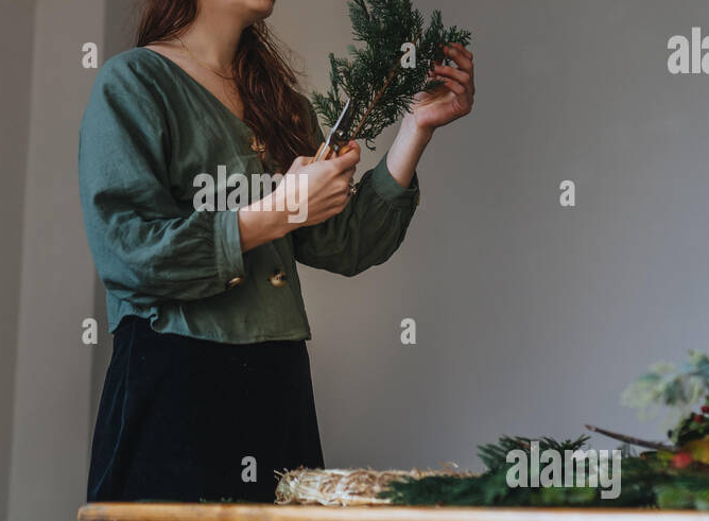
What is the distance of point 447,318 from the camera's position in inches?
138

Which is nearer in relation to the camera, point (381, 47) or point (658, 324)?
point (381, 47)

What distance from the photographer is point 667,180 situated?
317cm

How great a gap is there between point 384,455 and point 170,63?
211 cm

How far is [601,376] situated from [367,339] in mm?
793

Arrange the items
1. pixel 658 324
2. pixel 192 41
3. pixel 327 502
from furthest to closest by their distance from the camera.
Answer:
pixel 658 324 > pixel 192 41 > pixel 327 502

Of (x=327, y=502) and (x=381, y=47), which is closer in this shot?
(x=327, y=502)

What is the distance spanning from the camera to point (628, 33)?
330 cm

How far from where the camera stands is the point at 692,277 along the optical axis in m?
3.09

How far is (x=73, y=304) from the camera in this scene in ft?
12.0

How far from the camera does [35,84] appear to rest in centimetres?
392

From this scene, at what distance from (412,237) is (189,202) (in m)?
2.05

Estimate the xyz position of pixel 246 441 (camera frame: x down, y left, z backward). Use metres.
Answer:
(0.23, 0.14, -1.53)

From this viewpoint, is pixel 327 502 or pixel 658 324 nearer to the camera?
pixel 327 502

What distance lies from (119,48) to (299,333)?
2.43 m

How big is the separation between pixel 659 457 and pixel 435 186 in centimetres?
250

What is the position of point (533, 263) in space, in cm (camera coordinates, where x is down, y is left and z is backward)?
(1, -49, -336)

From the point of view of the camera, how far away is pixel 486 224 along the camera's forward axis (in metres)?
3.47

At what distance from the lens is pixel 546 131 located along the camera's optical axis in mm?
3407

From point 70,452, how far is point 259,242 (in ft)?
7.55

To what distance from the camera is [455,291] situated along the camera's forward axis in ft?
11.5

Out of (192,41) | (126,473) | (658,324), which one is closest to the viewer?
(126,473)

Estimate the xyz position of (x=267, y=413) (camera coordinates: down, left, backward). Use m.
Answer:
(0.20, 0.11, -1.57)
